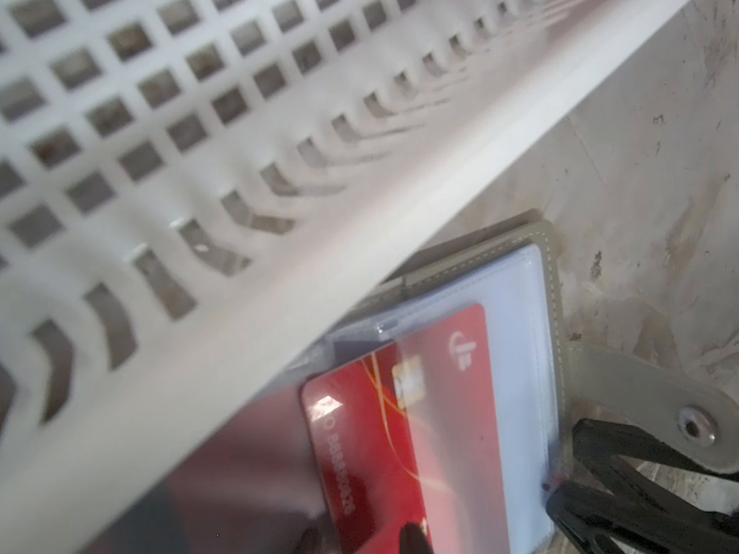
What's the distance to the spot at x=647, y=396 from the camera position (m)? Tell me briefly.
The spot at x=647, y=396 appears at a camera distance of 0.125 m.
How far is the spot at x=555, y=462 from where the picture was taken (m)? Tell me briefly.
Along the camera's viewing axis, the spot at x=555, y=462 is 0.147 m out.
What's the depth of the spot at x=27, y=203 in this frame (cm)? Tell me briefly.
The spot at x=27, y=203 is at a depth of 6.6 cm.
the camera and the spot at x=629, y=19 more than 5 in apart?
no
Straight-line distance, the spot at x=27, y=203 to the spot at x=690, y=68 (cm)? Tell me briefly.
The estimated distance from the spot at x=690, y=68 to the spot at x=27, y=203 is 21.9 cm.
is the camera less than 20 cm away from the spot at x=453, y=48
yes
